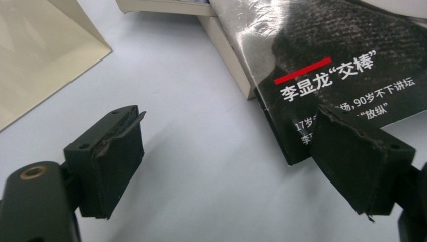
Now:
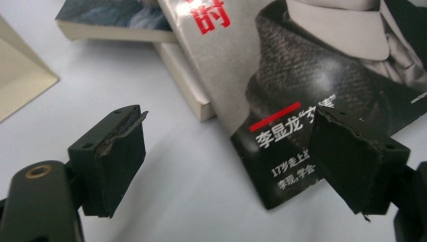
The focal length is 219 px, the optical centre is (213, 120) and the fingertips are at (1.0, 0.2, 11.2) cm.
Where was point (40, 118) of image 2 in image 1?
[94, 86]
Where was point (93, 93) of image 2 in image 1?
[142, 65]
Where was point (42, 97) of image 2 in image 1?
[96, 67]
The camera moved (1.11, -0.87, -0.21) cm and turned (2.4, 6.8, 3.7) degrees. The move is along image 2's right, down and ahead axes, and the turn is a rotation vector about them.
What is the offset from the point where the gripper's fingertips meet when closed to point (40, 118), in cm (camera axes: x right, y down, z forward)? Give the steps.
Match in image 1: (94, 86)
Lens distortion: small
Corrected for the turn = (94, 86) rotated by (-2.4, -6.8, -3.7) degrees = (57, 102)
Shift in x = 57 - 40 = 17 px
Pixels from centre = 57 - 213 = -156 px
Depth = (focal length * move right - pixels from centre * move ahead) / shift = (219 * 1.11 - (-156) * (-0.21)) / 17 = (243.09 - 32.76) / 17 = 210.33 / 17 = 12.4 cm
Right of the camera = (x - centre x) * depth / focal length = (40 - 213) * 12.4 / 219 = -9.8 cm
Down from the camera = (y - centre y) * depth / focal length = (118 - 120) * 12.4 / 219 = -0.1 cm
Offset = (right, down, depth) - fingertips = (-9.8, -0.1, 12.4) - (1.0, 0.2, 11.2) = (-10.8, -0.3, 1.2) cm
If I closed now, would that point be between the fingertips? no
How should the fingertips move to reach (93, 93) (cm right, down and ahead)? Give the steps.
Match in image 1: (142, 65)
Lens distortion: small
Corrected for the turn = (142, 65) rotated by (-2.4, -6.8, -3.7) degrees = (110, 78)
Shift in x = 110 - 93 = 17 px
Pixels from centre = 110 - 213 = -103 px
Depth = (focal length * move right - pixels from centre * move ahead) / shift = (219 * 1.11 - (-103) * (-0.21)) / 17 = (243.09 - 21.63) / 17 = 221.46 / 17 = 13.0 cm
Right of the camera = (x - centre x) * depth / focal length = (93 - 213) * 13.0 / 219 = -7.1 cm
Down from the camera = (y - centre y) * depth / focal length = (93 - 120) * 13.0 / 219 = -1.6 cm
Offset = (right, down, depth) - fingertips = (-7.1, -1.6, 13.0) - (1.0, 0.2, 11.2) = (-8.1, -1.8, 1.8) cm
If I closed now, would that point be between the fingertips? no
